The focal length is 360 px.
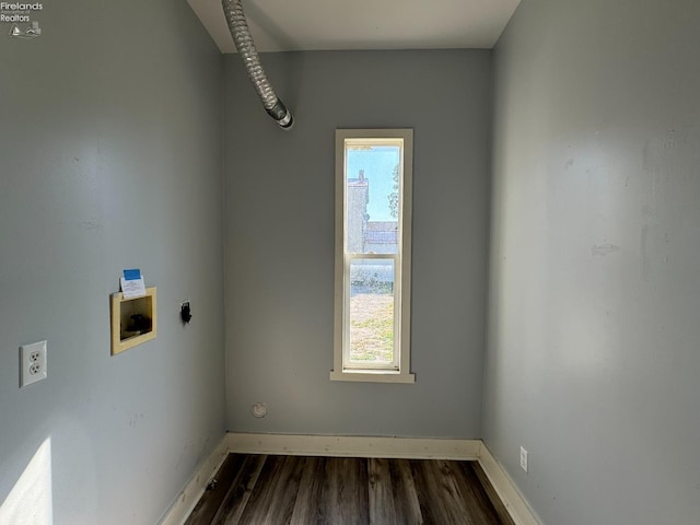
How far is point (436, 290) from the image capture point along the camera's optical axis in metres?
2.39

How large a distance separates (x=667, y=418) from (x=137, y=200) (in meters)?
1.94

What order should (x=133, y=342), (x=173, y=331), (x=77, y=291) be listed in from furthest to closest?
(x=173, y=331)
(x=133, y=342)
(x=77, y=291)

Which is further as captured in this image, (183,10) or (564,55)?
(183,10)

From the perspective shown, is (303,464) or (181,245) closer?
(181,245)

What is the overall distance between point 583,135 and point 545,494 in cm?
153

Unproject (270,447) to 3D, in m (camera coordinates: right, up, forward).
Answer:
(-0.54, -1.27, 2.45)

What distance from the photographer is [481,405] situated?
7.89 ft

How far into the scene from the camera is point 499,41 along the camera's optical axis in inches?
86.7

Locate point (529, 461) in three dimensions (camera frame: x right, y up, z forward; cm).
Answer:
(87, -96, 173)

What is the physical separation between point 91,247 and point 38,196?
246 mm

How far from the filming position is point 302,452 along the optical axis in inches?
95.7

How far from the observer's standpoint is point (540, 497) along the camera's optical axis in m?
1.62

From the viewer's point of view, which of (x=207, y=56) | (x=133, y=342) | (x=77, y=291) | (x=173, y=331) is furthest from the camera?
(x=207, y=56)

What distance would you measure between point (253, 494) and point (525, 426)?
5.04 ft

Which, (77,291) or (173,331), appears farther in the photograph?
(173,331)

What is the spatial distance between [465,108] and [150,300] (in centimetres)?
215

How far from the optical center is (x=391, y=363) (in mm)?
2494

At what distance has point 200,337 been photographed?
6.89ft

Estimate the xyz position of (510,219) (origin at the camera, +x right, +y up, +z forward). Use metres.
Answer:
(0.91, 0.25, 2.03)

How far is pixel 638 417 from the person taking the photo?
107 centimetres

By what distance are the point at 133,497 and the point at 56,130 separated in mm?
1426

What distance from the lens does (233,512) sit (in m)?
1.90
